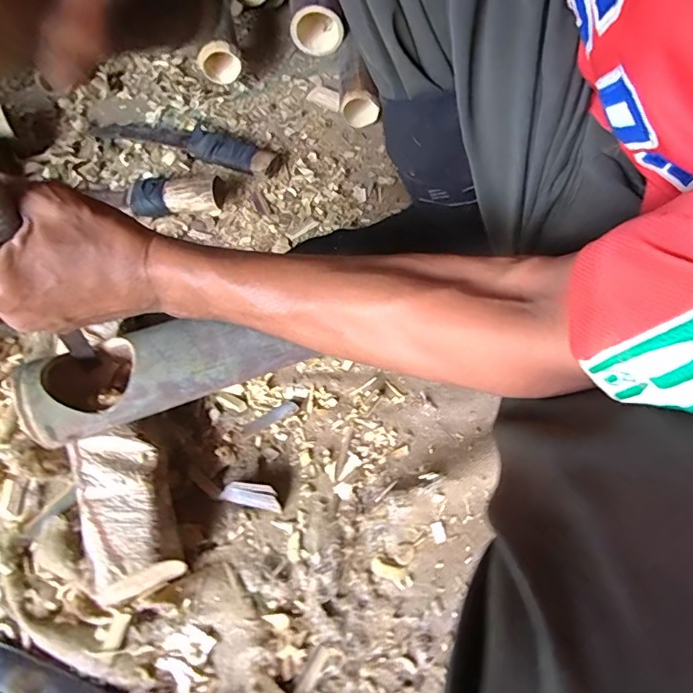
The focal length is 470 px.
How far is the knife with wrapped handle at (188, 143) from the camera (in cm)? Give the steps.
Edge pixels: (96, 126), (277, 169)
Actual span ≈ 27.0 cm
Span in the image = √((277 − 96)² + (169 − 126)²) = 186 px
Distance from the camera = focal length × actual span ÷ span in the image = 470 × 27.0 ÷ 186 = 68.2 cm
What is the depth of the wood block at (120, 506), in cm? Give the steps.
Edge pixels: (111, 431), (143, 596)
Actual span ≈ 15.0 cm
Span in the image = √((143 − 111)² + (596 − 431)²) = 168 px
Distance from the camera = focal length × actual span ÷ span in the image = 470 × 15.0 ÷ 168 = 42.0 cm
